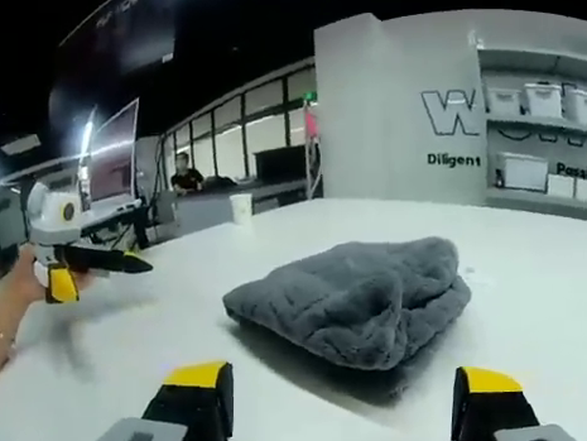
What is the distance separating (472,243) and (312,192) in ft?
8.149

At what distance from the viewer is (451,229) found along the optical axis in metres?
0.525

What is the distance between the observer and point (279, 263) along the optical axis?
443mm

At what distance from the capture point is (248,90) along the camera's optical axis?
4.372 m

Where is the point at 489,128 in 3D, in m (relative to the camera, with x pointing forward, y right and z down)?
(1.835, 1.712, -0.899)

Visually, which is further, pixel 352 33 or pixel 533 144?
pixel 352 33

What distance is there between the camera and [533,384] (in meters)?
0.107

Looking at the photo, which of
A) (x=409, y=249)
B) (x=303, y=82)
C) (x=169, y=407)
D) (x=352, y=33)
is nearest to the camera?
(x=169, y=407)

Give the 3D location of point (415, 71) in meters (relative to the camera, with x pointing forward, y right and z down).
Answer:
(2.161, 1.140, -1.531)

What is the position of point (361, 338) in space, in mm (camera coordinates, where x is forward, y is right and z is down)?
(147, 40, 71)

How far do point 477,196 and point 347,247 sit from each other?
7.859 ft

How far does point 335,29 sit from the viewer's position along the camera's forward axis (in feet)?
8.010

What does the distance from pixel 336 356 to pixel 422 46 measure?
2.905m

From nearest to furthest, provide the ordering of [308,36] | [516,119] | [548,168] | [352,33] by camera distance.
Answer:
[516,119] < [548,168] < [352,33] < [308,36]

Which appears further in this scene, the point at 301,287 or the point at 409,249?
the point at 409,249

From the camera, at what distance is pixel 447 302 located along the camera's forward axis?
0.574ft

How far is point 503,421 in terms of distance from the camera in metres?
0.045

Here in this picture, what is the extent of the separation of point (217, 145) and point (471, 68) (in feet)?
15.477

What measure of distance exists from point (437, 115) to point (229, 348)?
2648 mm

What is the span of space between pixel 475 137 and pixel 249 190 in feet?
7.052

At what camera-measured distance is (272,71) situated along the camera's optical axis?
374.3cm

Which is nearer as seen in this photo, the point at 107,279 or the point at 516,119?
the point at 107,279

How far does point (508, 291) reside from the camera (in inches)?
9.49
